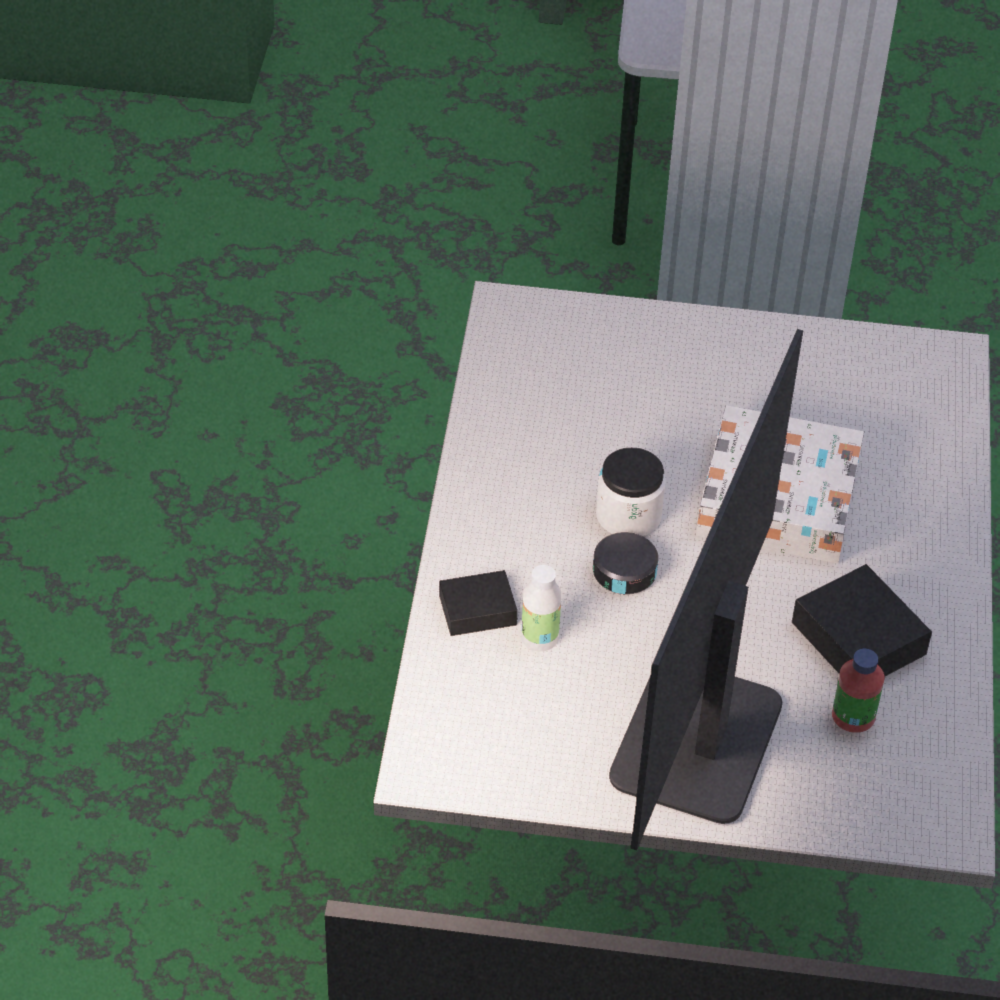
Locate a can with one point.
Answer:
(625, 563)

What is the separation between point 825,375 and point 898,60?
2133mm

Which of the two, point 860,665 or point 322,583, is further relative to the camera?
point 322,583

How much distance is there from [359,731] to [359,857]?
0.254 metres

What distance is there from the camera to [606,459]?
328.5cm

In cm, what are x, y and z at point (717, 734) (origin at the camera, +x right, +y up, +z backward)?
(26.4, -28.5, -302.4)

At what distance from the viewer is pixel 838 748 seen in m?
3.092

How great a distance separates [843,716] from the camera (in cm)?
309.6

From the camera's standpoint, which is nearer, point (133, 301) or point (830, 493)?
point (830, 493)

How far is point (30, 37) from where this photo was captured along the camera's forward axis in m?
5.251

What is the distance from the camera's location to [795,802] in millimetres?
3035

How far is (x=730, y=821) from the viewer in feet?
9.867

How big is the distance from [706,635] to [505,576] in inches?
16.94

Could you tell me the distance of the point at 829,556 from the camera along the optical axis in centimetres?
329.1

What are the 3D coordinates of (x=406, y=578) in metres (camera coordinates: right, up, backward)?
(-0.166, -0.140, -4.427)

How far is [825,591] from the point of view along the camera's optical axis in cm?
320.2

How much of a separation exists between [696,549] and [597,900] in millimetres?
892

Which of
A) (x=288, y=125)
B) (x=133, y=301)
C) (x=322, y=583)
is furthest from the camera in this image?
(x=288, y=125)
